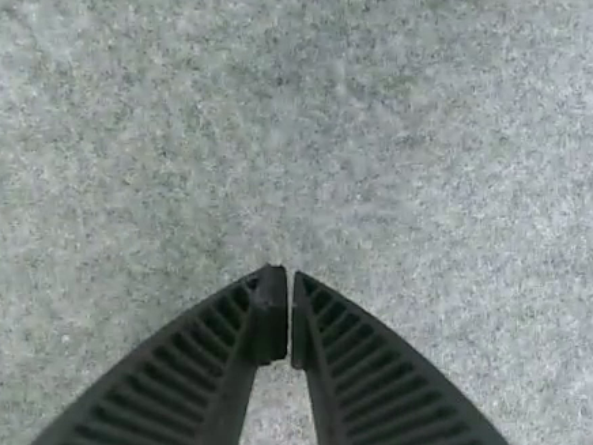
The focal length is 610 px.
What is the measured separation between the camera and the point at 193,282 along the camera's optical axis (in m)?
0.270

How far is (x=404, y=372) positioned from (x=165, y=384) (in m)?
0.038

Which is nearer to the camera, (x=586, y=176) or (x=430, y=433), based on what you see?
(x=430, y=433)

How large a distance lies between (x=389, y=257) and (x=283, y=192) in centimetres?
5.7

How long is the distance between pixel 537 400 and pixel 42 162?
0.249 metres

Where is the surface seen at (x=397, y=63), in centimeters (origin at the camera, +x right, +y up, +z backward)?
(4.4, 6.9, -26.0)

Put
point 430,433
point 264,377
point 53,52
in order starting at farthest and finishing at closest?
1. point 264,377
2. point 53,52
3. point 430,433

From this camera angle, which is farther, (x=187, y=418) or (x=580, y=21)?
(x=580, y=21)

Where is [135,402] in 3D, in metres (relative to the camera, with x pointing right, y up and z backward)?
(-0.023, -0.026, -0.092)

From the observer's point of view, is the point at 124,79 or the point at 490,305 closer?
the point at 124,79

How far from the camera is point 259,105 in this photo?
259mm

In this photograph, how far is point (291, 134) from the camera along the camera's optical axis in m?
0.262

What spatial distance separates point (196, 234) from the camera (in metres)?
0.266

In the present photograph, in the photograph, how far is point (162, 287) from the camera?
0.883ft

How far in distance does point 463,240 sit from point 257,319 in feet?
0.587

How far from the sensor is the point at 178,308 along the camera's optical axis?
10.68 inches

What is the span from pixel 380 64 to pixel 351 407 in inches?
7.62

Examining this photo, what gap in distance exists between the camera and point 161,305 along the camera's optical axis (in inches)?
10.64

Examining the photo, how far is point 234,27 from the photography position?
252 millimetres

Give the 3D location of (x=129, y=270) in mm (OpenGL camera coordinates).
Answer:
(-71, -20, -266)

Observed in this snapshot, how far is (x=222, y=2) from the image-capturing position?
25.0cm

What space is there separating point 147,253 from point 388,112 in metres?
0.120

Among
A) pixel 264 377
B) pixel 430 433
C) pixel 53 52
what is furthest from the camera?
pixel 264 377
